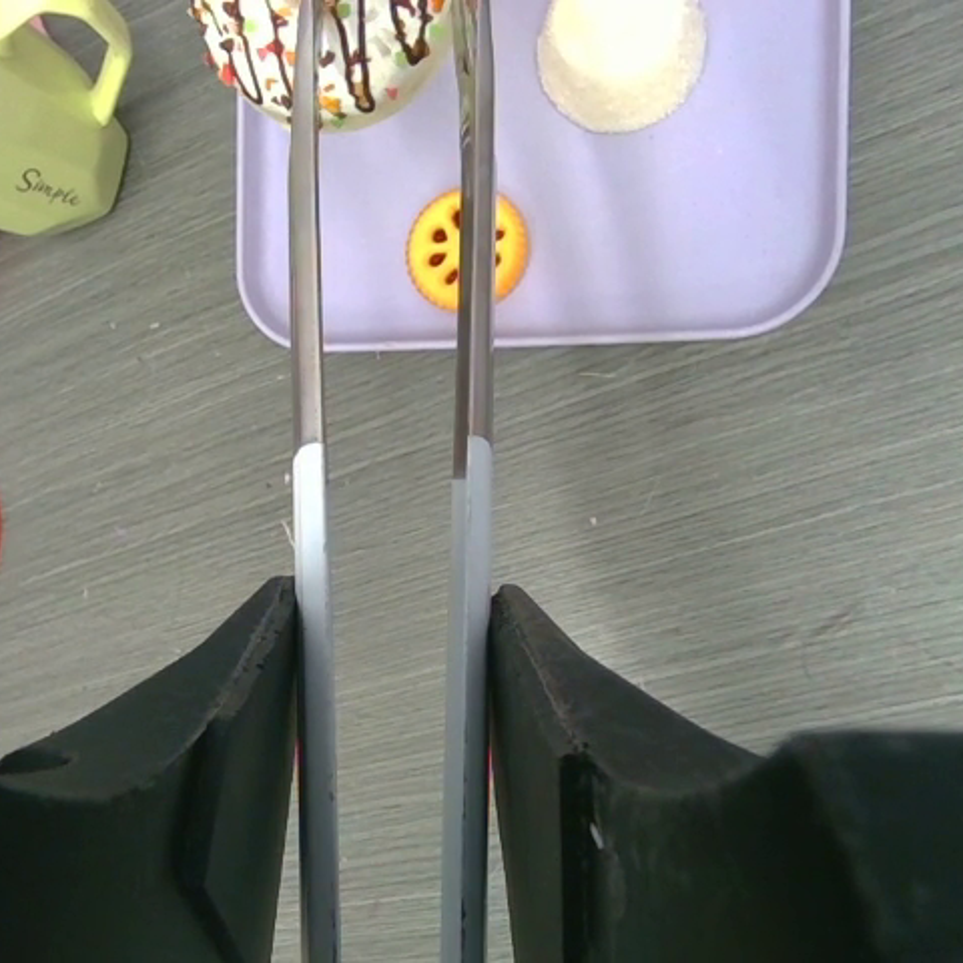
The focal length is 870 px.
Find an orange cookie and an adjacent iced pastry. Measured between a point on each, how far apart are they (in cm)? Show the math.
Orange cookie: pixel (434, 239), depth ≈ 32.5 cm
Adjacent iced pastry: pixel (616, 45), depth ≈ 28.6 cm
Gap across the image ≈ 8.0 cm
Depth gap = 32.5 − 28.6 = 3.9 cm
Total distance = √(gap across the image² + depth gap²) = √(8.0² + 3.9²) = 8.9 cm
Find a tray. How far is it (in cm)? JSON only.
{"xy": [683, 211], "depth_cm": 30.3}
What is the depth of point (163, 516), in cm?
37.7
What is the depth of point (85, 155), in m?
0.341
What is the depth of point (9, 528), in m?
0.403
